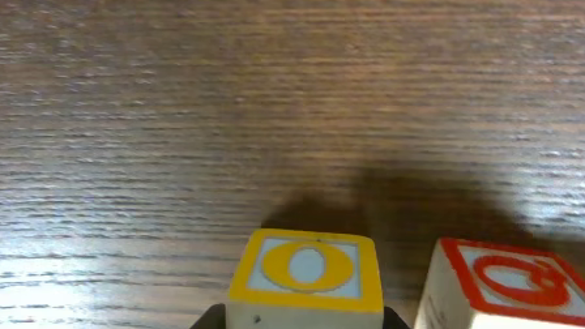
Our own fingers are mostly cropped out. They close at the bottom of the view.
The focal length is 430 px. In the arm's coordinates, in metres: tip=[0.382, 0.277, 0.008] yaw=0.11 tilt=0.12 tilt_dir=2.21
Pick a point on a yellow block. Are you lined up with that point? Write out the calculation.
Yellow block: pixel (345, 289)
Where the gripper would land: (298, 327)
Offset right in the picture ≈ 0.010 m
Offset up in the picture ≈ 0.015 m
Picture right, in the arm's axes = (cos(yaw), sin(yaw)) = (cos(0.11), sin(0.11)) = (0.994, 0.110)
Picture up, in the arm's axes = (-sin(yaw), cos(yaw)) = (-0.110, 0.994)
Move = offset right × picture right + offset up × picture up = 0.010 × (0.994, 0.110) + 0.015 × (-0.110, 0.994) = (0.008, 0.016) m
Target = tip + move = (0.382, 0.277) + (0.008, 0.016) = (0.390, 0.293) m
Length of the move = √(0.008² + 0.016²) = 0.018 m
Lined up (within 0.02 m)? 0.018 < 0.02, so yes
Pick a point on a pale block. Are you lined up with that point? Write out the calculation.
Pale block: pixel (304, 306)
Where the gripper would land: (298, 327)
Offset right in the picture ≈ 0.002 m
Offset up in the picture ≈ 0.016 m
Picture right, in the arm's axes = (cos(yaw), sin(yaw)) = (cos(0.11), sin(0.11)) = (0.994, 0.110)
Picture up, in the arm's axes = (-sin(yaw), cos(yaw)) = (-0.110, 0.994)
Move = offset right × picture right + offset up × picture up = 0.002 × (0.994, 0.110) + 0.016 × (-0.110, 0.994) = (0.000, 0.016) m
Target = tip + move = (0.382, 0.277) + (0.000, 0.016) = (0.382, 0.293) m
Length of the move = √(0.000² + 0.016²) = 0.016 m
Lined up (within 0.02 m)? 0.016 < 0.02, so yes
